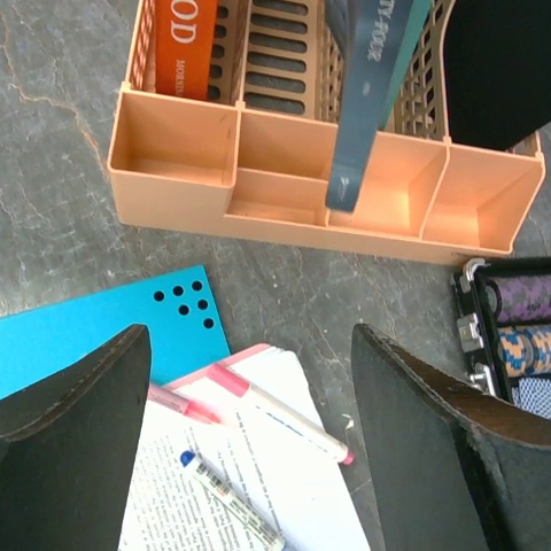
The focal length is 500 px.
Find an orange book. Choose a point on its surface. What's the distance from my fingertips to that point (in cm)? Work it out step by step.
Where the fingertips would meet: pixel (250, 333), depth ≈ 15.0 cm
Orange book: pixel (192, 29), depth ≈ 32.9 cm
Ahead = object depth - fingertip depth = 32.9 - 15.0 = 17.9 cm
Right of the fingertips ≈ -4.1 cm
Down from the fingertips ≈ -18.2 cm
Distance = √(ahead² + right² + down²) = √(17.9² + (-4.1)² + (-18.2)²) = 25.9 cm
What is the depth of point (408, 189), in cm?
42.9
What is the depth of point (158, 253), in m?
0.401
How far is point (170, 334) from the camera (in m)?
0.366
